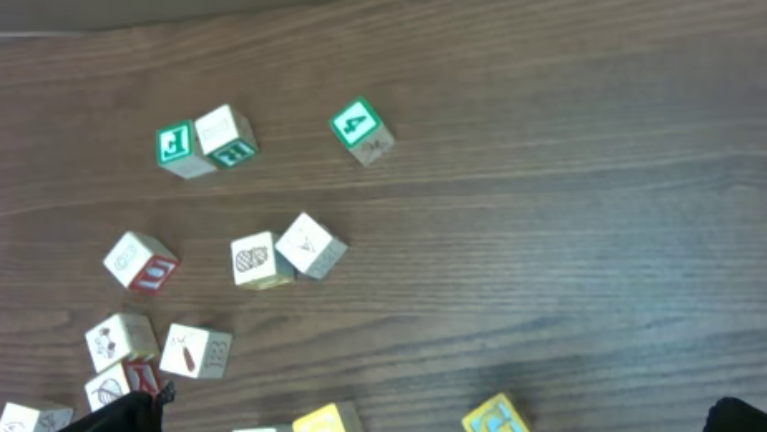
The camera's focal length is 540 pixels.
Shifting the pale wooden cube at <312, 251> which way, left or right in the camera view, would widen the horizontal gap between it and the yellow-faced cube at <497, 429>?
=> left
One person says the pale wooden cube at <312, 251> is left of the yellow-faced cube at <497, 429> in the camera view; another says right. Which word did the mistaken person use: right or left?
=> right
